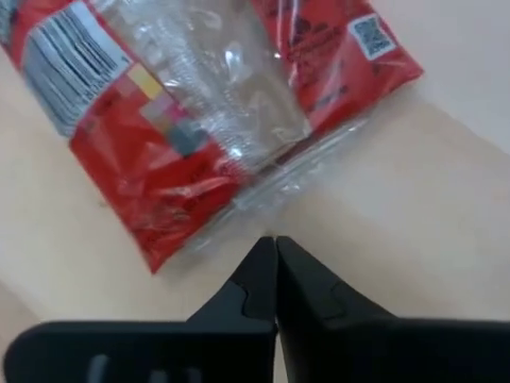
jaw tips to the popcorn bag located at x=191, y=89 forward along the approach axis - 1.0 cm
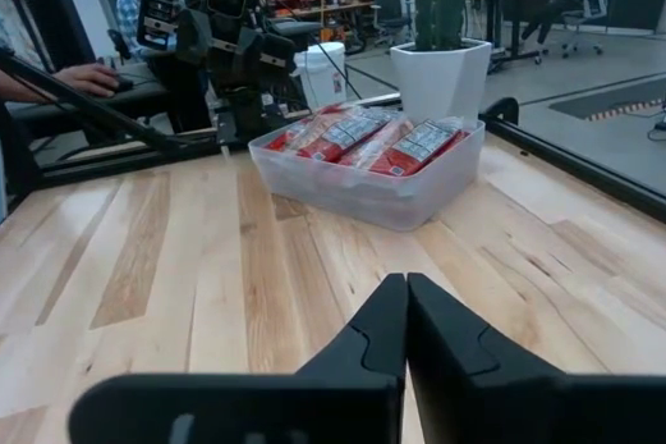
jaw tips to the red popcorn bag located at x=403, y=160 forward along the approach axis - 33.6 cm
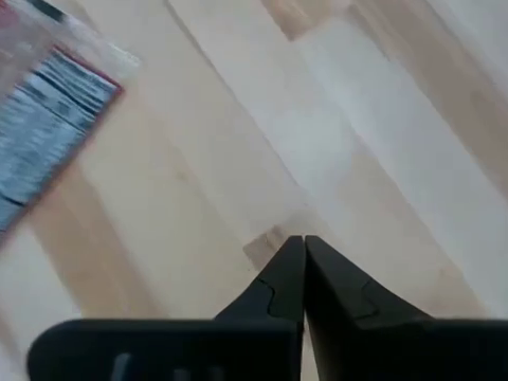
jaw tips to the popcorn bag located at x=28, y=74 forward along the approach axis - 9.9 cm
